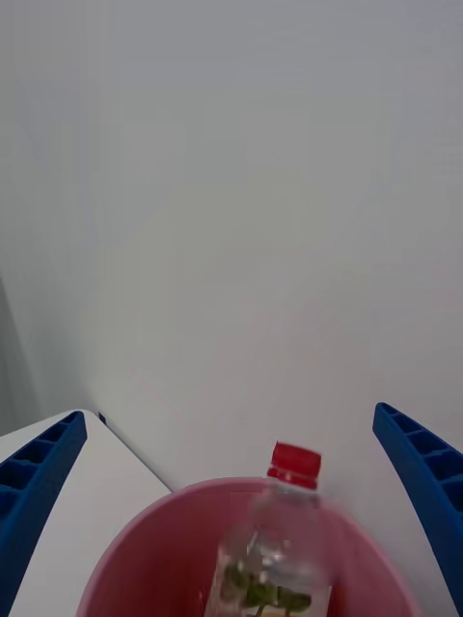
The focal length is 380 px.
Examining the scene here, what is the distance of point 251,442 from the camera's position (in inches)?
15.33

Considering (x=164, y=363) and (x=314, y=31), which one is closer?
(x=314, y=31)

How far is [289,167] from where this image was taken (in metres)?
0.291

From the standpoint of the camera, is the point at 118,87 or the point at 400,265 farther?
the point at 118,87

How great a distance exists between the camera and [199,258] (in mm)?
392

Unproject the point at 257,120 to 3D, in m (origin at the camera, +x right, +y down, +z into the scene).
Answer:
(0.024, -0.154, 0.302)

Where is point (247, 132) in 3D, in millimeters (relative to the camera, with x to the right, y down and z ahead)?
(16, -148, 313)

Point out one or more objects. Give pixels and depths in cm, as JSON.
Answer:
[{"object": "pink bin", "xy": [145, 549], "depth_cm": 22.4}]

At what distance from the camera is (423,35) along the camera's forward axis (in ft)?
0.684

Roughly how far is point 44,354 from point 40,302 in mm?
116

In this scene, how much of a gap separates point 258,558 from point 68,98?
1.908ft

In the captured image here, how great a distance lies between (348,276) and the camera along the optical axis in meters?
0.278

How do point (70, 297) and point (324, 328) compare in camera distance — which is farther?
point (70, 297)

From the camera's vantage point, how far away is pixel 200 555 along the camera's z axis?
9.83 inches

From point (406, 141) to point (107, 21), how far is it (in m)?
0.375

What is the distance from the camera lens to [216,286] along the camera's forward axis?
381mm

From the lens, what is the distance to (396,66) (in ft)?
0.726

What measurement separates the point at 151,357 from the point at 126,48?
0.353m
